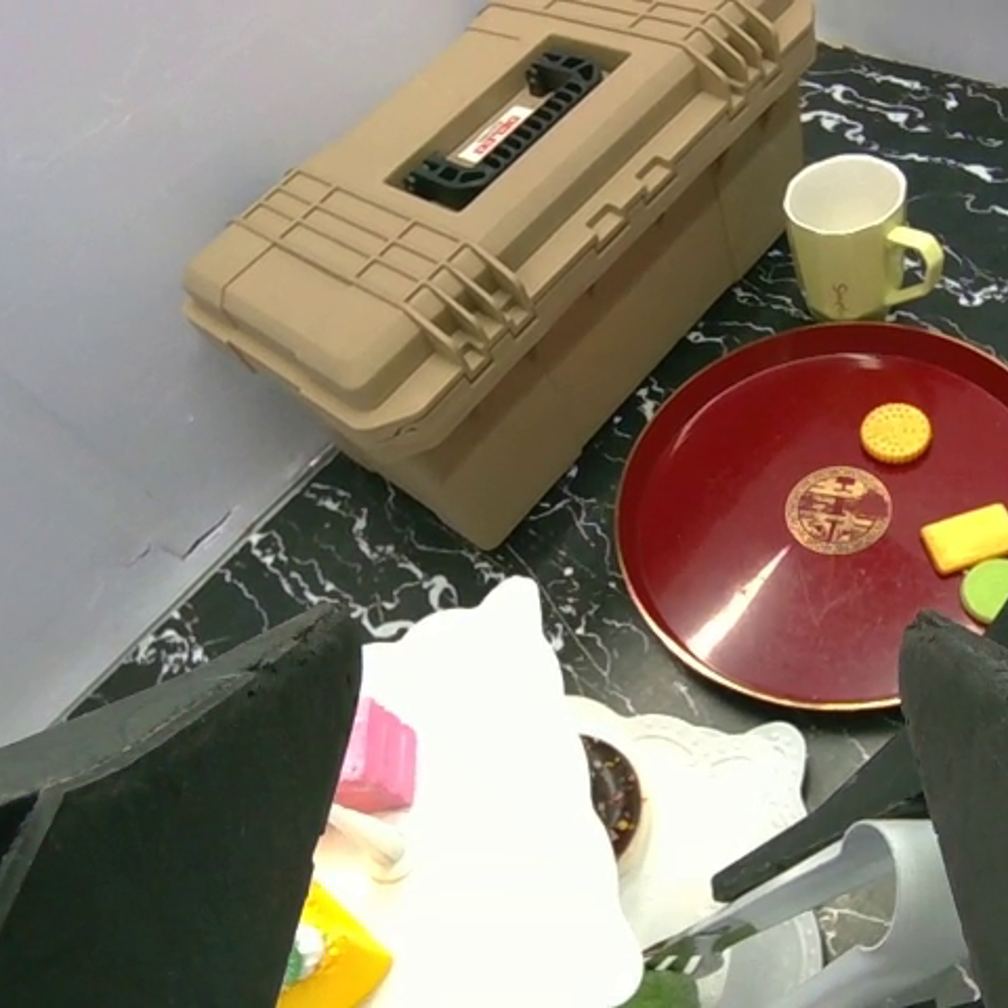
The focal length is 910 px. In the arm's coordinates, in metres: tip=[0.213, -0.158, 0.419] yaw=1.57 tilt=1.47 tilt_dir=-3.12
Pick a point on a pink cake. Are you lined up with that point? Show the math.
Pink cake: at (376, 788)
Spot straight below the gripper: (800, 961)
Gap right in the image ≈ -0.116 m
Gap up in the image ≈ 0.022 m
Image right, in the arm's axes = (cos(yaw), sin(yaw)) = (cos(1.57), sin(1.57)) = (0.001, 1.000)
Image up, in the arm's axes = (-sin(yaw), cos(yaw)) = (-1.000, 0.001)
Move = gap right * image right + gap up * image up = -0.116 * (0.001, 1.000) + 0.022 * (-1.000, 0.001) = (-0.022, -0.116) m
Goal = tip + move = (0.213, -0.158) + (-0.022, -0.116) = (0.191, -0.274) m
Distance to move = sqrt((-0.022)^2 + (-0.116)^2) = 0.118 m
Lined up (within 0.02 m)? 0.118 >= 0.02, so no
